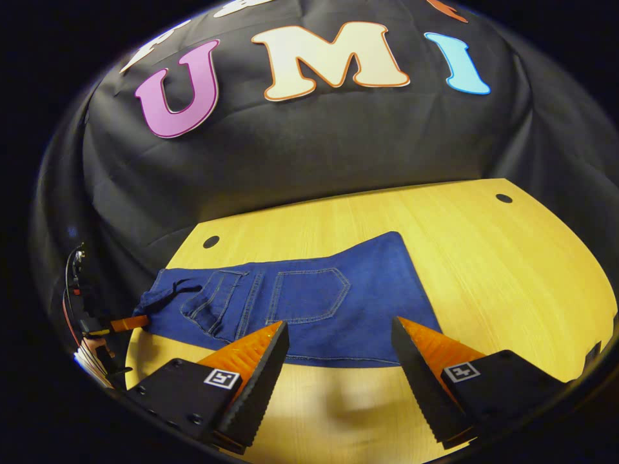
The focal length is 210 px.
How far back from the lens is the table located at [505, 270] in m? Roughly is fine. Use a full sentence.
The camera sees the table located at [505, 270] at a depth of 0.24m.
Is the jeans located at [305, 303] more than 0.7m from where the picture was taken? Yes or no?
no
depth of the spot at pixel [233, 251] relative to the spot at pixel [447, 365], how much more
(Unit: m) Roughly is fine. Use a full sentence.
With the spot at pixel [447, 365] set to zero depth, the spot at pixel [233, 251] sits at 0.44m.
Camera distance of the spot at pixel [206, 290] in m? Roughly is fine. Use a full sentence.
In camera coordinates, the spot at pixel [206, 290] has a depth of 0.37m.
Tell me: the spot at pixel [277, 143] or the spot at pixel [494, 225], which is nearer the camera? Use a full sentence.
Weighing the spot at pixel [277, 143] against the spot at pixel [494, 225] for camera distance, the nearer is the spot at pixel [494, 225].
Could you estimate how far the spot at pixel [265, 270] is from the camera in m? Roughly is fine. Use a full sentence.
The image puts the spot at pixel [265, 270] at a depth of 0.40m.
